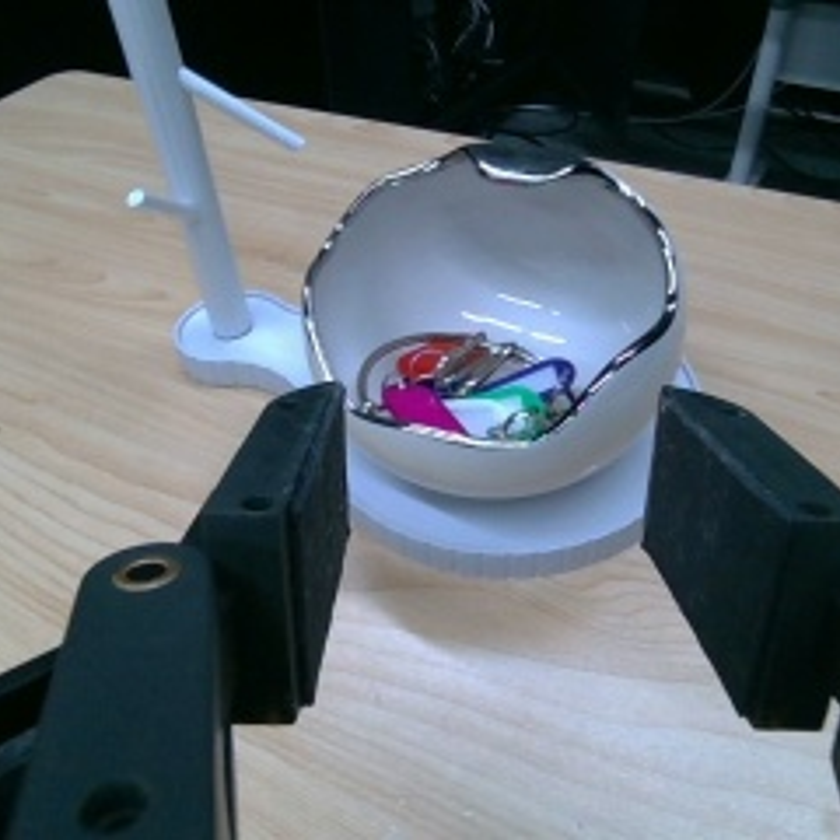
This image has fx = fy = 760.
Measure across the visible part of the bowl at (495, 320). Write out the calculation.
Real size: about 12.4 cm
Opposite edges: (491, 145), (491, 495)
Apparent size = 495 - 145 = 350 px
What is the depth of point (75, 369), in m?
0.387
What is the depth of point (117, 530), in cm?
31.2
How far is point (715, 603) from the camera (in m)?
0.085
